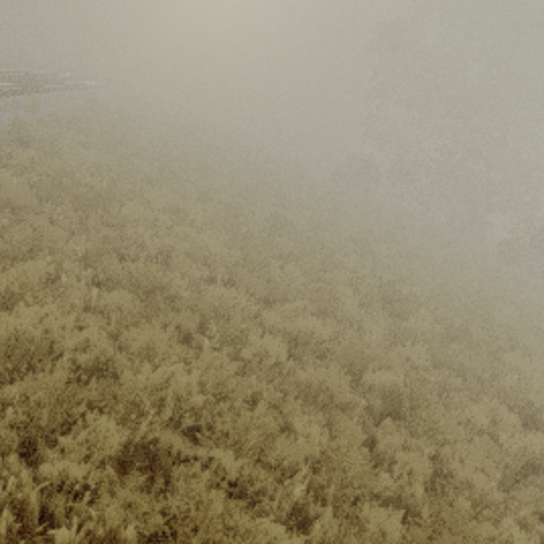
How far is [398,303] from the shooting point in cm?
1276

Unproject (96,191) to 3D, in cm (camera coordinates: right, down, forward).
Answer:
(-337, -148, 1279)

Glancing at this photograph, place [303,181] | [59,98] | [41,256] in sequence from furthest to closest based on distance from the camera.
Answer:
[303,181] > [59,98] > [41,256]

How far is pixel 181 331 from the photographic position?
7491 mm

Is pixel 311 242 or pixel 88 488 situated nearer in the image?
pixel 88 488

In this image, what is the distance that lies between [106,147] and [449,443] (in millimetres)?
15019

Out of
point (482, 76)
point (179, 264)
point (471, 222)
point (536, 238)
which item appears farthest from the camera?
point (482, 76)

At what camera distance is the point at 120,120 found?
30.3 metres

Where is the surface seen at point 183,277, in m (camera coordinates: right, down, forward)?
(-1.31, 0.12, 9.72)

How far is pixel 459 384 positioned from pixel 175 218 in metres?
6.72

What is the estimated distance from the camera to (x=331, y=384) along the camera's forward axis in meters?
7.06

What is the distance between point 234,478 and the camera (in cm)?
504

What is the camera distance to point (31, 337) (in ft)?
18.8

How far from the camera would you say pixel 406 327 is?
11456 millimetres

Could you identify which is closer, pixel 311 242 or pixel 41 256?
pixel 41 256

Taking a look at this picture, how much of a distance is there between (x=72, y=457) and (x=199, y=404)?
132cm

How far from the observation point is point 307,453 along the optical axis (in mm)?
5489

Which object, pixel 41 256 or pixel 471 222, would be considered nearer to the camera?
pixel 41 256

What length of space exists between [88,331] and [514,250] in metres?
29.8

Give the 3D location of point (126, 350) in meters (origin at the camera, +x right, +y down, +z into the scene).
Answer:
(-1.46, 0.81, 6.53)
